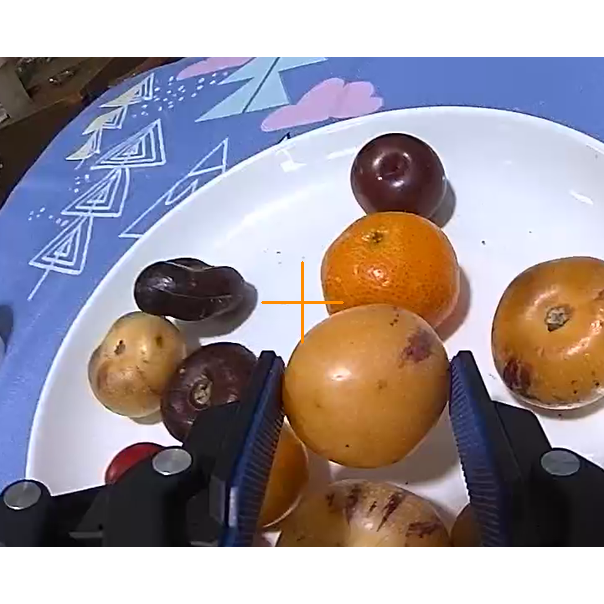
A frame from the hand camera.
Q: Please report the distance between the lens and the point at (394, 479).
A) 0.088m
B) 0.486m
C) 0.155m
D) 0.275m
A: C
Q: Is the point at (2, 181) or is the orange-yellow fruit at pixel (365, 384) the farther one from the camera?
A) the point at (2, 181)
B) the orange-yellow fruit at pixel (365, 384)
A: A
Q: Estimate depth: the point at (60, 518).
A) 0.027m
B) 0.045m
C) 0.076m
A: C
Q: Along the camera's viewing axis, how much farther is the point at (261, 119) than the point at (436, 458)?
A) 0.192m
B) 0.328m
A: A
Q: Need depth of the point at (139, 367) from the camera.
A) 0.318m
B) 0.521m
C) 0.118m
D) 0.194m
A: D
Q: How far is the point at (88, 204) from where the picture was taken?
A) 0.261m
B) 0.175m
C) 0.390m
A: C
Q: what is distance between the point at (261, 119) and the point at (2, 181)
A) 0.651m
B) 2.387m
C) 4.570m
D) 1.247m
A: D
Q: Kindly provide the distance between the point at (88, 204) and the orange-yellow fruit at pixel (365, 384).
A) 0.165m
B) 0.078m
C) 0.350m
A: C
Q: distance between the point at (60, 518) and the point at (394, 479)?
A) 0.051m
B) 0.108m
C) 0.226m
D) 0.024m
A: B
